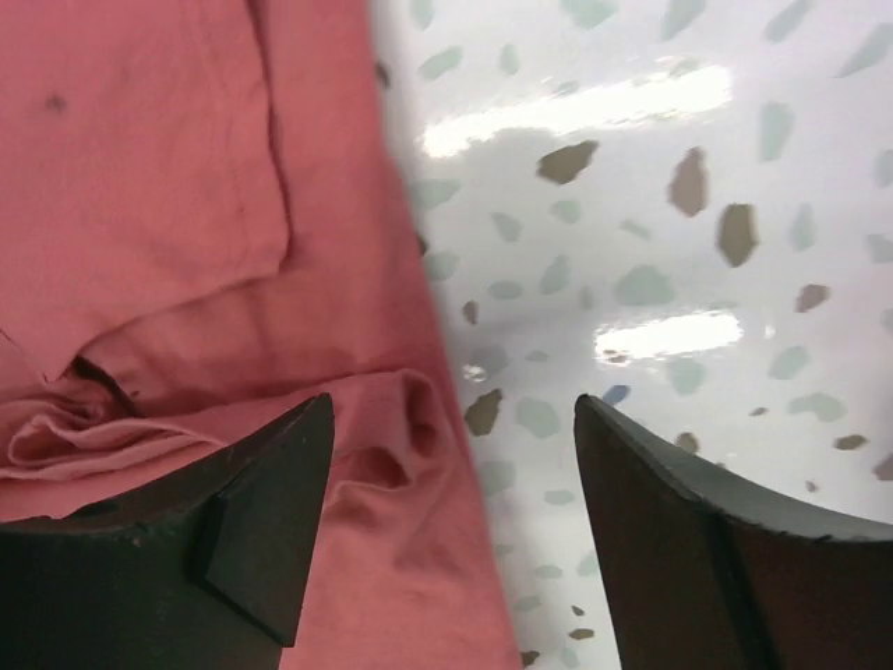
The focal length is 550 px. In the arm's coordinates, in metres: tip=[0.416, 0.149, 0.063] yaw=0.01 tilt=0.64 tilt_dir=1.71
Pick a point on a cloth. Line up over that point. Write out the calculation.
Cloth: pixel (137, 168)
Where the gripper would land: (468, 358)
Error right in the picture ~ -0.111 m
Error up in the picture ~ 0.067 m
Picture right, in the arm's axes = (cos(yaw), sin(yaw)) = (cos(0.01), sin(0.01)) = (1.000, 0.010)
Picture up, in the arm's axes = (-sin(yaw), cos(yaw)) = (-0.010, 1.000)
Move = error right * picture right + error up * picture up = -0.111 * (1.000, 0.010) + 0.067 * (-0.010, 1.000) = (-0.112, 0.066) m
New position = tip + move = (0.416, 0.149) + (-0.112, 0.066) = (0.304, 0.215) m
Distance to move = sqrt((-0.112)**2 + 0.066**2) = 0.130 m
Lined up before moving (within 0.02 m)? 0.130 >= 0.02, so no
